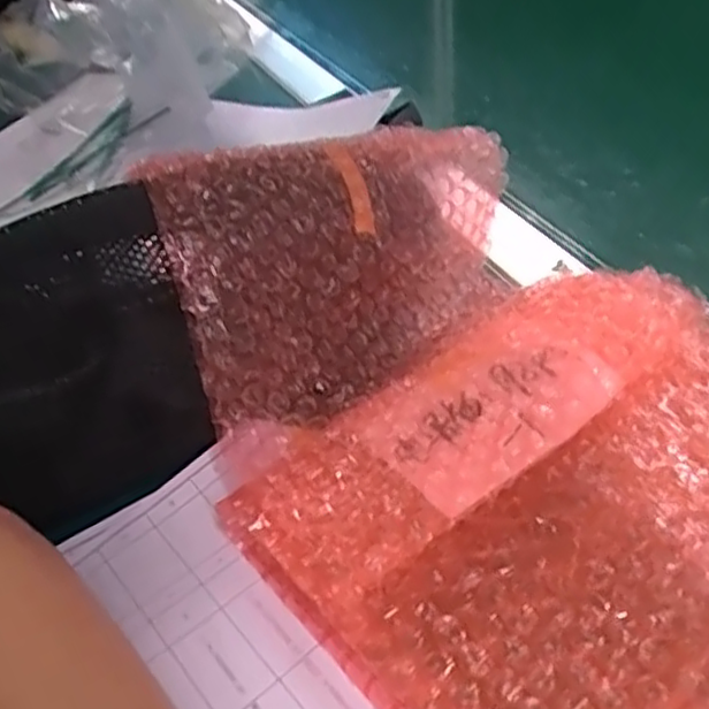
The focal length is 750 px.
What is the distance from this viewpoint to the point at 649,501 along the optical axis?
0.262 metres

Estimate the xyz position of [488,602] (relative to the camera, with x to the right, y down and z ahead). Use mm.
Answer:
(43, 79, 239)

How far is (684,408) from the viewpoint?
292 millimetres

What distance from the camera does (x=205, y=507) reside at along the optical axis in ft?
0.998

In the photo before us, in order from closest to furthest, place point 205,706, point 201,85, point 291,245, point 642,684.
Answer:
1. point 642,684
2. point 205,706
3. point 291,245
4. point 201,85

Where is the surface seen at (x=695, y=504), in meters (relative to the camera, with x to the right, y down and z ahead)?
(0.118, 0.052, 0.258)

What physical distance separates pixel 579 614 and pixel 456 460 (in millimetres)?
64

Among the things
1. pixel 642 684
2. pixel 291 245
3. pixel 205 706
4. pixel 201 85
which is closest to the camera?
pixel 642 684

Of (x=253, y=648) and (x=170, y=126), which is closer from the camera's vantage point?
(x=253, y=648)

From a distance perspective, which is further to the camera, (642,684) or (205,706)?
(205,706)

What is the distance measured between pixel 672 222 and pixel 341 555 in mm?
309

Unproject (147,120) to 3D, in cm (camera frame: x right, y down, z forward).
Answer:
(-16.8, -19.0, 60.6)

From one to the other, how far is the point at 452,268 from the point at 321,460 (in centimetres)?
15.5

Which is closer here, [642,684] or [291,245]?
[642,684]

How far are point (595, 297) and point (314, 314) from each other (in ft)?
0.398

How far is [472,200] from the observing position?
38.3cm

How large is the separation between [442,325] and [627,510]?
141 millimetres

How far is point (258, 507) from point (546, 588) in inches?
3.99

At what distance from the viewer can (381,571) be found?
237 mm

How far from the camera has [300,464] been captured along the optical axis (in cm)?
27.5

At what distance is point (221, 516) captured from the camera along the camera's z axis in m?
0.288

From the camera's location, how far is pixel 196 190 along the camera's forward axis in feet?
0.999

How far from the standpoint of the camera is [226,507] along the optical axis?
282 millimetres
